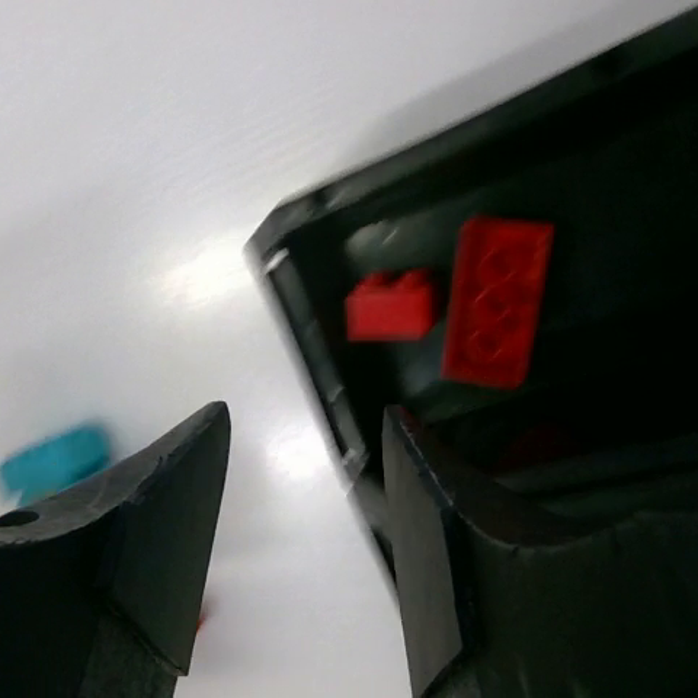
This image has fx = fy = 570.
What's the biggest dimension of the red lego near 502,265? 66 mm
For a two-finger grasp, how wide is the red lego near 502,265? 34 mm
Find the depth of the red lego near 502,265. 220 mm
